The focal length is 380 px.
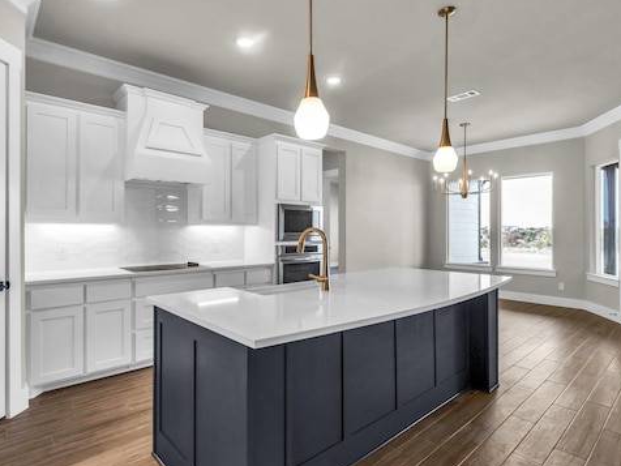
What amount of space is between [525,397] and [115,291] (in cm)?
333

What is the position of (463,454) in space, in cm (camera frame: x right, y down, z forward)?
(86, 125, 224)

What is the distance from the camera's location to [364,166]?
6.42 metres

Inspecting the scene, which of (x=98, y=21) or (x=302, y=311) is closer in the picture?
(x=302, y=311)

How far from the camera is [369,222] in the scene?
6.50 m

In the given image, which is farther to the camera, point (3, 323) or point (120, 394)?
point (120, 394)

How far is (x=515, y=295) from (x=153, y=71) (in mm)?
6567

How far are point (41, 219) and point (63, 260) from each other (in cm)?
49

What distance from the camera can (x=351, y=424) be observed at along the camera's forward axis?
2053 mm

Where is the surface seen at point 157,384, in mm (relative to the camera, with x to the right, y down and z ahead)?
(-852, 835, 2065)

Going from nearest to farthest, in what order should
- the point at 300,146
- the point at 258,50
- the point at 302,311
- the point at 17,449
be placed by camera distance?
the point at 302,311, the point at 17,449, the point at 258,50, the point at 300,146

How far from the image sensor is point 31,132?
2.86 m

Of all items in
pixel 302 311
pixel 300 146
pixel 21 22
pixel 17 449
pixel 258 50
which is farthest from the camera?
pixel 300 146

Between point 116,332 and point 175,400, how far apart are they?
153 centimetres

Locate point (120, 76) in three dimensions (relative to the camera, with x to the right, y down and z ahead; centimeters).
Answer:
(-185, -152, 358)

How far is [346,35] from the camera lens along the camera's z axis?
3183 mm

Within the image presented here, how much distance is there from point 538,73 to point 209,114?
3.51m

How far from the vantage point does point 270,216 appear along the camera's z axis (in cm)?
439

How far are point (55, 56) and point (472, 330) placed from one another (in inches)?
166

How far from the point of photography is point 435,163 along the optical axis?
3.16m

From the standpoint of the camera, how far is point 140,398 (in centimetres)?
280

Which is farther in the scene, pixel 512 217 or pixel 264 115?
pixel 512 217

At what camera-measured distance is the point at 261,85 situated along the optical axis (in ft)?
13.7
